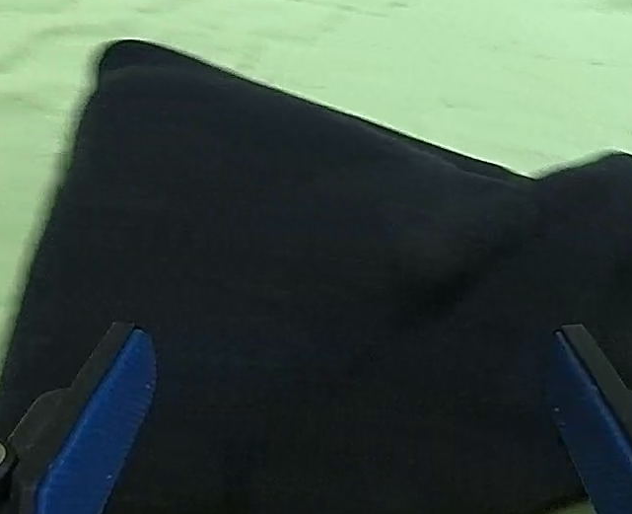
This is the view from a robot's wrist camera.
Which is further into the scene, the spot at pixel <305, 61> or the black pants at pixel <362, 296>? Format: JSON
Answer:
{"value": "spot at pixel <305, 61>"}
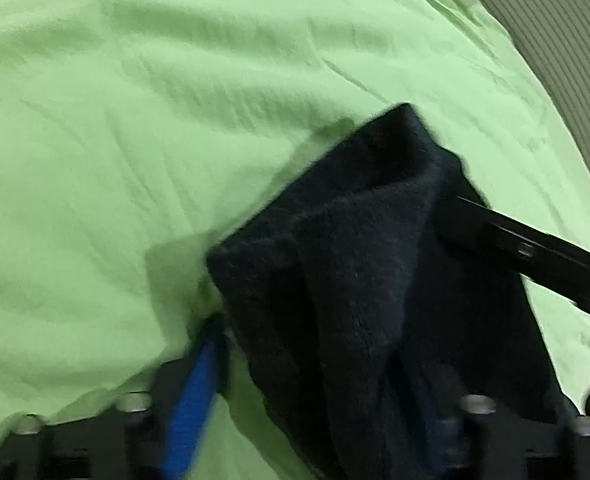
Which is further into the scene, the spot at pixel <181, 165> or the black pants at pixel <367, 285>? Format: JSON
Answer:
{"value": "spot at pixel <181, 165>"}
